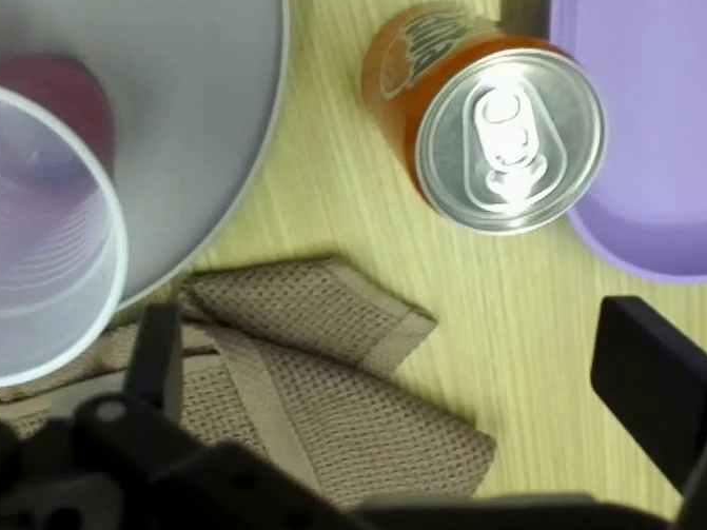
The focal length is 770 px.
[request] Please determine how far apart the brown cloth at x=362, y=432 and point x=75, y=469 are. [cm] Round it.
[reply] Approximately 26cm.
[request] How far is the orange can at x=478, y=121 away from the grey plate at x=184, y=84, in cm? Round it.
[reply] Approximately 13cm.
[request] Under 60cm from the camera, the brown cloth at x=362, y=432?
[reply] Yes.
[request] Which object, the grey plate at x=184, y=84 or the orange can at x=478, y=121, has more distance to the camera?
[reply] The grey plate.
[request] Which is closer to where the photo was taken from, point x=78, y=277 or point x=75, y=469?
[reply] Point x=75, y=469.
